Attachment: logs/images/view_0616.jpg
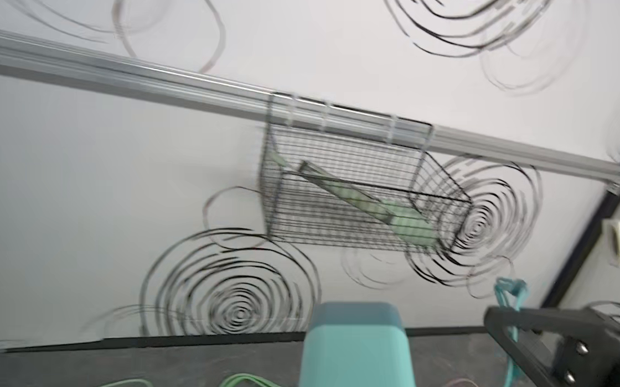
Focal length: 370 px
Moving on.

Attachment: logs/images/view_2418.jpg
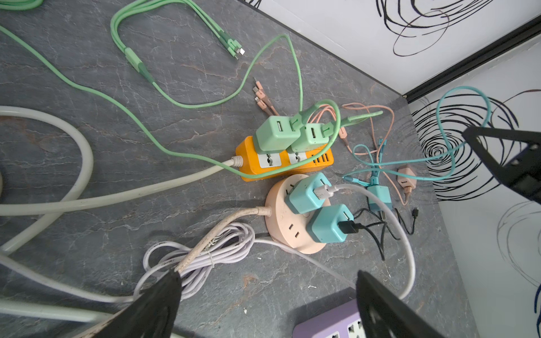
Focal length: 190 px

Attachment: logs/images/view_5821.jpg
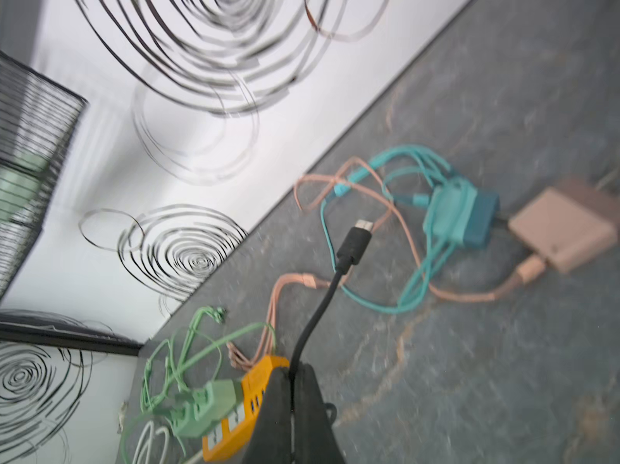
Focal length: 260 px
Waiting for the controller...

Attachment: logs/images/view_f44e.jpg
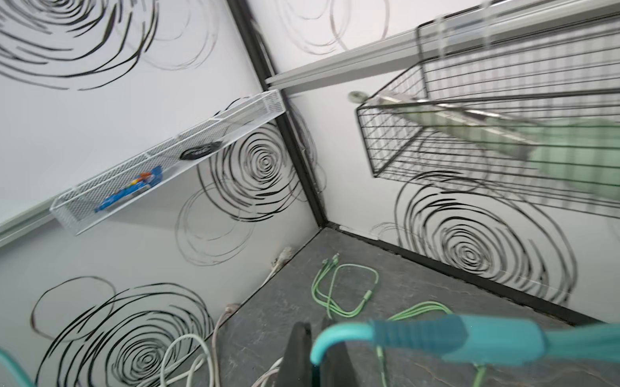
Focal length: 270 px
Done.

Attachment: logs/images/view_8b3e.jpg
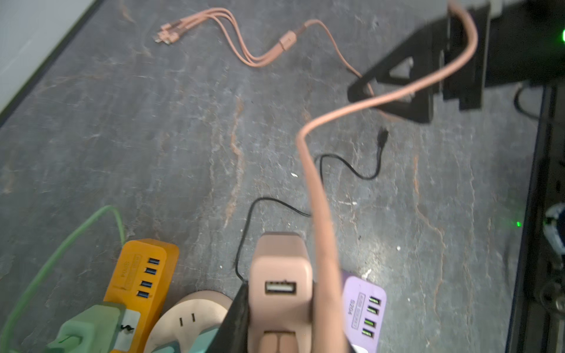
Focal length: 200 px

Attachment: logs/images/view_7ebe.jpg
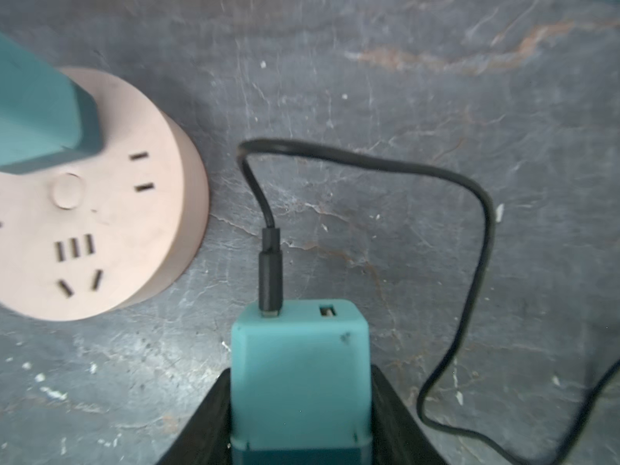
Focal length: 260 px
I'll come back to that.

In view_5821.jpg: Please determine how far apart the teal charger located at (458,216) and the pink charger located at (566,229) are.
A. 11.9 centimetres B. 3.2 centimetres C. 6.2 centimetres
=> C. 6.2 centimetres
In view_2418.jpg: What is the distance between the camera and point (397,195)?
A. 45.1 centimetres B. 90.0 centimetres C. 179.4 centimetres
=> A. 45.1 centimetres
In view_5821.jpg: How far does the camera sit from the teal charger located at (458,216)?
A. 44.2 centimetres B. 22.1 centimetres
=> B. 22.1 centimetres
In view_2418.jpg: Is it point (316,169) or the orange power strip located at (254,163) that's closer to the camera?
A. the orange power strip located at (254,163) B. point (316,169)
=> A. the orange power strip located at (254,163)
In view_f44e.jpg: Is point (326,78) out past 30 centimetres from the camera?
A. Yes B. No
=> A. Yes
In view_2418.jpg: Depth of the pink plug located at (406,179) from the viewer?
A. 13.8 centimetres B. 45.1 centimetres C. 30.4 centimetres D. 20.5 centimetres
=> B. 45.1 centimetres
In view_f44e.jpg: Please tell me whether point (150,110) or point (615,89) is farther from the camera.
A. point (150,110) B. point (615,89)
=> A. point (150,110)
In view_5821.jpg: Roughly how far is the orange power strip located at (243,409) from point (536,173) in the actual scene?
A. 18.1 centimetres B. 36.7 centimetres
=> B. 36.7 centimetres
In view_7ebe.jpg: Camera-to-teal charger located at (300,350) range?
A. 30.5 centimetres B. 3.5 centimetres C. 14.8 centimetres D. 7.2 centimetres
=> D. 7.2 centimetres
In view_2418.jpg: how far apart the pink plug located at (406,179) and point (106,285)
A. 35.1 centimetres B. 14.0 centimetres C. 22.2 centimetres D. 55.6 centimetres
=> D. 55.6 centimetres
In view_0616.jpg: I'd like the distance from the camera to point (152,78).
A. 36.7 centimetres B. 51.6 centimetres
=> B. 51.6 centimetres
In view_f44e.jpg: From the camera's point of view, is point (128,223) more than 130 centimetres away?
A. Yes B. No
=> B. No
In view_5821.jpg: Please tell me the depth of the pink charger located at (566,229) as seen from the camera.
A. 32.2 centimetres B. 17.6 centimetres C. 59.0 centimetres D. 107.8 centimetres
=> B. 17.6 centimetres
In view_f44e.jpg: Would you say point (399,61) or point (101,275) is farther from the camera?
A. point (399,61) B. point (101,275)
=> B. point (101,275)
